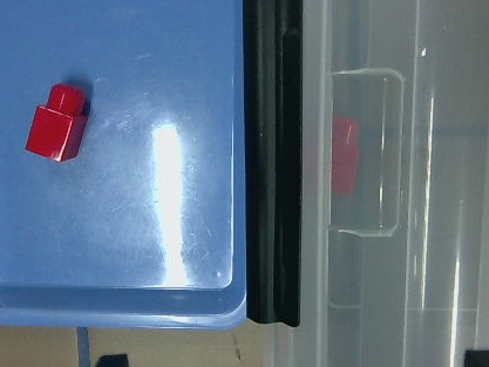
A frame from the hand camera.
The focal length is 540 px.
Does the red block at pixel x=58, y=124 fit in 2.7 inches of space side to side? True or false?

true

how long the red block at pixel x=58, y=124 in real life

Estimated 2 inches.

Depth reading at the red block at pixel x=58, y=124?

Approximately 16 inches.

